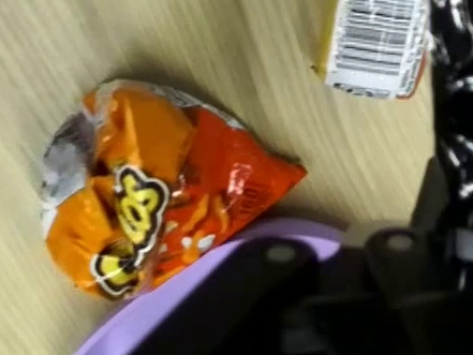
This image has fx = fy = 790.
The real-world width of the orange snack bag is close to 9 centimetres.
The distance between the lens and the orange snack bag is 28 centimetres.
